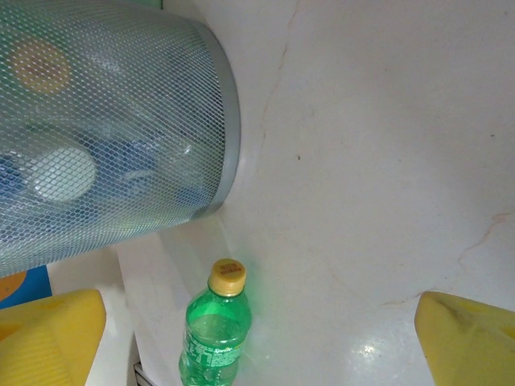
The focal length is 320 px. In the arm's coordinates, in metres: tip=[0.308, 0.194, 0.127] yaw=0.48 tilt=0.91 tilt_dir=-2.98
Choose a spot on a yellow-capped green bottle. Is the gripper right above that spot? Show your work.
Yellow-capped green bottle: at (219, 318)
Going straight down, the gripper lands at: (429, 227)
Error right in the picture ~ -0.143 m
Error up in the picture ~ -0.109 m
Picture right, in the arm's axes = (cos(yaw), sin(yaw)) = (cos(0.48), sin(0.48)) = (0.887, 0.462)
Picture up, in the arm's axes = (-sin(yaw), cos(yaw)) = (-0.462, 0.887)
Move = error right * picture right + error up * picture up = -0.143 * (0.887, 0.462) + (-0.109) * (-0.462, 0.887) = (-0.076, -0.163) m
Goal = tip + move = (0.308, 0.194) + (-0.076, -0.163) = (0.232, 0.031) m
Distance to move = sqrt((-0.076)**2 + (-0.163)**2) = 0.180 m
Lined up (within 0.02 m)? 0.180 >= 0.02, so no
